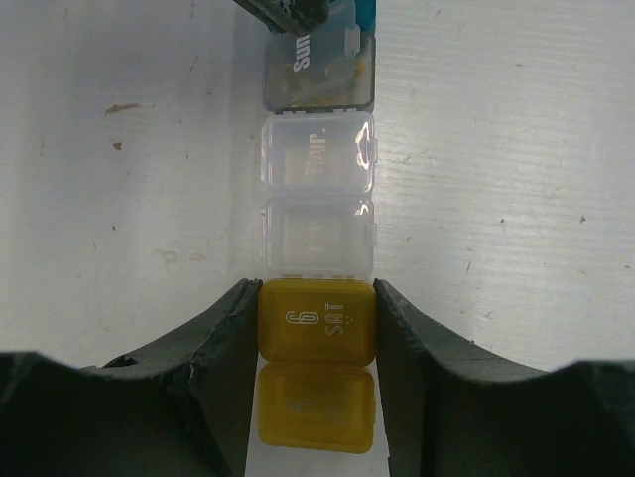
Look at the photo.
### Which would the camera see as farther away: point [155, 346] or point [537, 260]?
point [537, 260]

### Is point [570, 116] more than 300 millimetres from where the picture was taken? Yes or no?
No.

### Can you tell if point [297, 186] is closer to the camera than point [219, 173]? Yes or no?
Yes.

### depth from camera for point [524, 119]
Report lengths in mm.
147

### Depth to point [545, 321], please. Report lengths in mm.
145

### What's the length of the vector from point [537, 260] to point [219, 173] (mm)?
130

